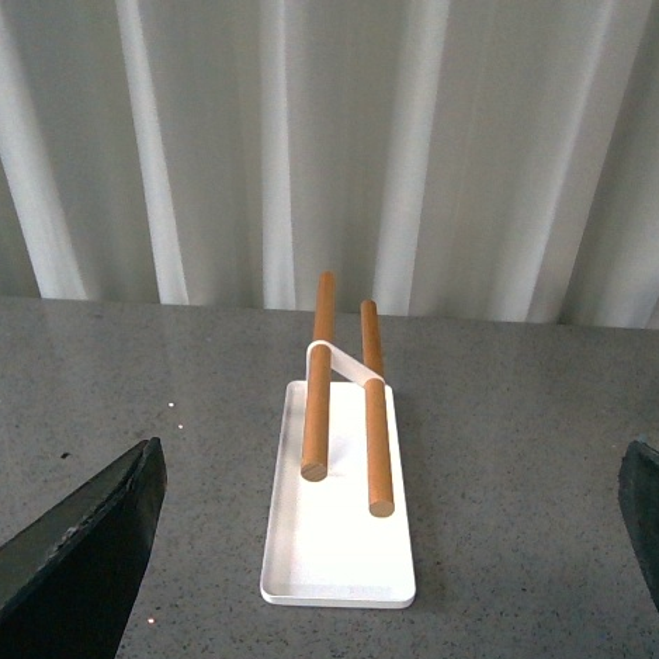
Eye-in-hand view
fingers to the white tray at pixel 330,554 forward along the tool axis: 20.2 cm
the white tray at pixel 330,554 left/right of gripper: Left
